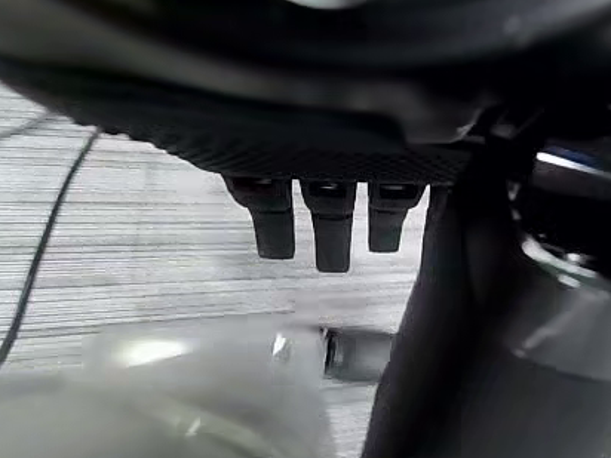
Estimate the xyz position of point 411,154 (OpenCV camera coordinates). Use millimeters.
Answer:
(16, -11, 68)

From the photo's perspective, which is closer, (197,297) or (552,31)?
(552,31)

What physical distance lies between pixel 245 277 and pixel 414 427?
0.54m

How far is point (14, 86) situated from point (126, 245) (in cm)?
54.4

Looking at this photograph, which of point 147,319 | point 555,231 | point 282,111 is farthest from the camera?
point 147,319

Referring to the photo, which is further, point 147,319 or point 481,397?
point 147,319

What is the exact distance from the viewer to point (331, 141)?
0.232 ft

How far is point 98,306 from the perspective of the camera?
22.71 inches

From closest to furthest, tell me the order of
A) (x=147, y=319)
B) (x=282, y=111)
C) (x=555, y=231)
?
(x=555, y=231), (x=282, y=111), (x=147, y=319)

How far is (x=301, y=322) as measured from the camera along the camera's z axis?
586 millimetres

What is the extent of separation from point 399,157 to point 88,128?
2.010 ft

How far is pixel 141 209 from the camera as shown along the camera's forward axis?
1.960 feet

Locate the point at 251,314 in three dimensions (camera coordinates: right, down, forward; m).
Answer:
(-0.066, 0.109, 0.584)

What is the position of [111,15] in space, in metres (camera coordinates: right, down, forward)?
(-0.022, -0.025, 0.060)

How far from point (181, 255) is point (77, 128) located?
0.634ft

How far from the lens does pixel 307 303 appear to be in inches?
23.18

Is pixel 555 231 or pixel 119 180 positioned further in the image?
pixel 119 180

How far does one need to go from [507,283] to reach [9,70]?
0.07 metres

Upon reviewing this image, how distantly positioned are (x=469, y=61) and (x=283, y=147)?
36 millimetres

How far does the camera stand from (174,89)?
2.65 inches

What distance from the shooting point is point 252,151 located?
0.271ft

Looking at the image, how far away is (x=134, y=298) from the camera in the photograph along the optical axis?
1.903 ft

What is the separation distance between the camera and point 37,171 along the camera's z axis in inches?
23.60
